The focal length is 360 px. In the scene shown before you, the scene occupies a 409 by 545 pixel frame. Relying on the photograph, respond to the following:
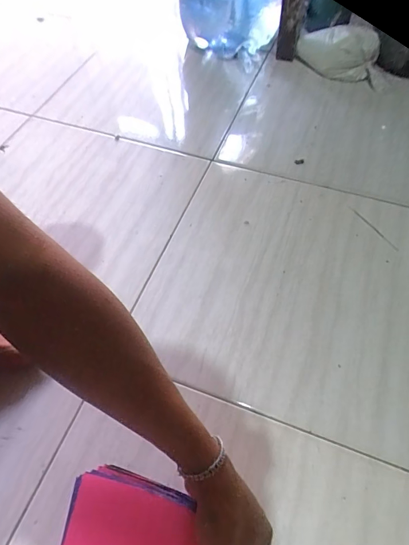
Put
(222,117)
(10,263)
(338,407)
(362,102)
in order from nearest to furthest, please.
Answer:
(10,263) → (338,407) → (362,102) → (222,117)

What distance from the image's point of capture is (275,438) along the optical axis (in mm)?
416

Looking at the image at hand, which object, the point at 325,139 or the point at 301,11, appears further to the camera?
the point at 301,11

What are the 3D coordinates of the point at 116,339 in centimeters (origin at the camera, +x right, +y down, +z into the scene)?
(-6.5, 4.9, 26.4)

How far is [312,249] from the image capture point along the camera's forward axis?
548 mm

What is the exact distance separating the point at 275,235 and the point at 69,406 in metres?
0.375

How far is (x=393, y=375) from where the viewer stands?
1.460ft

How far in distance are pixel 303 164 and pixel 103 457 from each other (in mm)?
570

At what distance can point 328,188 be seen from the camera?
0.628m

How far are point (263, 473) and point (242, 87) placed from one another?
75.5 cm

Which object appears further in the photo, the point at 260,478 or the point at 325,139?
the point at 325,139

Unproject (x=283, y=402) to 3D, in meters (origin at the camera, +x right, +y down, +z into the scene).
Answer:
(0.097, 0.158, 0.437)

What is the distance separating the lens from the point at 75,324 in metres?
0.256

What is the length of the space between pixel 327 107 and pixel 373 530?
0.739 meters

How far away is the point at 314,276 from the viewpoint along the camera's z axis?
52.4 cm

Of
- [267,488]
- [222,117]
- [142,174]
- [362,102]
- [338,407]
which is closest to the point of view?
[267,488]

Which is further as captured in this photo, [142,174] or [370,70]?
[370,70]

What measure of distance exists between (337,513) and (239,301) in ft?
0.870

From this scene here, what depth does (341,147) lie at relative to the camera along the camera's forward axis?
68.7 centimetres

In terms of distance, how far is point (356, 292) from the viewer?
0.511 m

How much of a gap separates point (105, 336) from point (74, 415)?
226 millimetres

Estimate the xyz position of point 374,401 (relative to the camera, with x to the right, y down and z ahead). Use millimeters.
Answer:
(205, 154, 431)

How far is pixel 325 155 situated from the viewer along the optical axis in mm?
678
